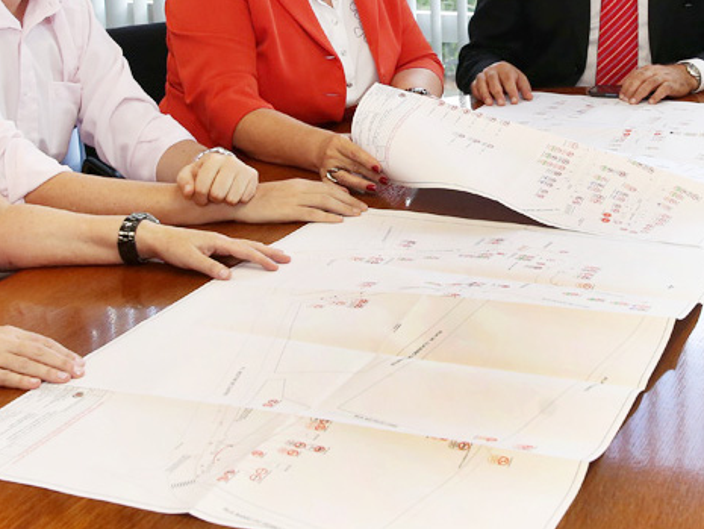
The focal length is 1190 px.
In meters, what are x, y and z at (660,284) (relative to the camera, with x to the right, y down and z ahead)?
(0.34, 0.02, 1.30)

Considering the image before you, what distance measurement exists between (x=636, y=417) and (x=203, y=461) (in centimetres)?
36

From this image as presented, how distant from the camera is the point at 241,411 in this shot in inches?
41.6

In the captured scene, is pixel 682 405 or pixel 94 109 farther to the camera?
pixel 94 109

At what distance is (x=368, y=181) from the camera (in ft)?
5.92

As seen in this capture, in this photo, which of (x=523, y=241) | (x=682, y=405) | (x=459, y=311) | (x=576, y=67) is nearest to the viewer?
(x=682, y=405)

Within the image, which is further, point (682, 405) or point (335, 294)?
point (335, 294)

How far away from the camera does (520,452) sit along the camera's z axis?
3.09 ft

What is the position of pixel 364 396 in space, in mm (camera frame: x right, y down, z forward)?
(13, 113, 1059)

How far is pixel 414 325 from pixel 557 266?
241 mm

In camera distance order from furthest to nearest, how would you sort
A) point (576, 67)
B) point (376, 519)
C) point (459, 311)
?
point (576, 67) → point (459, 311) → point (376, 519)

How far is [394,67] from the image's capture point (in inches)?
106

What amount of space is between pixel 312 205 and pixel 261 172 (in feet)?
1.35

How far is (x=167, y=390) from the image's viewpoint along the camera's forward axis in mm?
1116

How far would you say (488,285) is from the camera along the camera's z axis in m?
1.31

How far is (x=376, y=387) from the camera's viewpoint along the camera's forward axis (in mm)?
1074

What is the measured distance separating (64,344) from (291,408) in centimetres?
33

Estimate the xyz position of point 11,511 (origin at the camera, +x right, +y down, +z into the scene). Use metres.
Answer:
(-0.24, 0.18, 0.96)

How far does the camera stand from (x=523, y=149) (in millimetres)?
1651

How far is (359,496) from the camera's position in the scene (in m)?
0.90

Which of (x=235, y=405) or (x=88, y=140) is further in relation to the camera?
(x=88, y=140)

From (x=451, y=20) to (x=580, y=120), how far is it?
82.9 inches

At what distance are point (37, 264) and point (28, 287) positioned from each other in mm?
89
